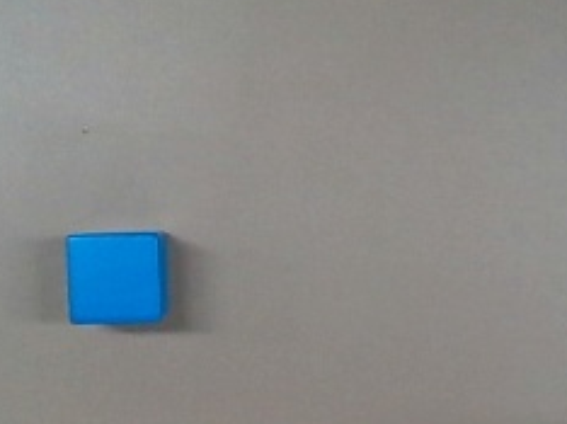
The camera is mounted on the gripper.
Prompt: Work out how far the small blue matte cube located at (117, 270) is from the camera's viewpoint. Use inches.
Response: Maybe 20.0 in.

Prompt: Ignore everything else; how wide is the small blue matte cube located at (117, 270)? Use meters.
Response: The small blue matte cube located at (117, 270): about 0.052 m.

